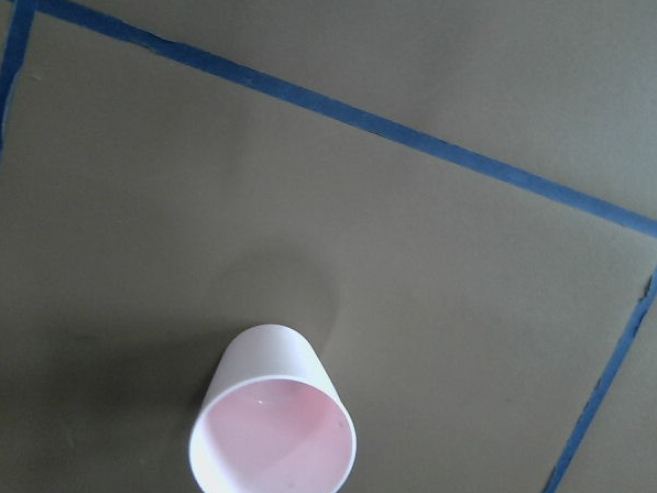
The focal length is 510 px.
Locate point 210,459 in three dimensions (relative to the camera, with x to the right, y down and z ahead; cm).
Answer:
(-5.7, 10.4, 24.9)

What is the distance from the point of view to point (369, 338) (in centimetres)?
31.7

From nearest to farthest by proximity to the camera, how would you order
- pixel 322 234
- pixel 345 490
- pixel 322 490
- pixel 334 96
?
1. pixel 322 490
2. pixel 334 96
3. pixel 322 234
4. pixel 345 490

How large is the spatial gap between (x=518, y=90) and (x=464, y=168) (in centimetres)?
5.2

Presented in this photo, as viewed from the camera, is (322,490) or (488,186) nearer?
(322,490)

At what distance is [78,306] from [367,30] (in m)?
0.220

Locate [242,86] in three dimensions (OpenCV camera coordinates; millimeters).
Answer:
(-45, -85, 268)

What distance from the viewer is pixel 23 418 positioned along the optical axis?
30.1 centimetres

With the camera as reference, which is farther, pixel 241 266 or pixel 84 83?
pixel 241 266

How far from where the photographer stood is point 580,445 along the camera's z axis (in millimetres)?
360

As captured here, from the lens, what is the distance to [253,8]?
25.7cm

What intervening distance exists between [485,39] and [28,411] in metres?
0.338

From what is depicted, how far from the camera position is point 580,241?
12.47 inches

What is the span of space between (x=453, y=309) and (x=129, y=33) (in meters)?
0.240

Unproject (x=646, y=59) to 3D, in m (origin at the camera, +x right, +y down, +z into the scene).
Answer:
(0.182, -0.107, 0.290)

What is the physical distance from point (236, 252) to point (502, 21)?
0.194m

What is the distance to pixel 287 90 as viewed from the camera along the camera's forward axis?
0.270 m

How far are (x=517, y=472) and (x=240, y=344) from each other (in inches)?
8.79

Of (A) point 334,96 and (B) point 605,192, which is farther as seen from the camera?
(B) point 605,192

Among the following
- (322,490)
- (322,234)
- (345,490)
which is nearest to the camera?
(322,490)

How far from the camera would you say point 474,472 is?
0.354 meters

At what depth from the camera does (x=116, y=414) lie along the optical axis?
30.8 centimetres

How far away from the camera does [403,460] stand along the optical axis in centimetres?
34.4
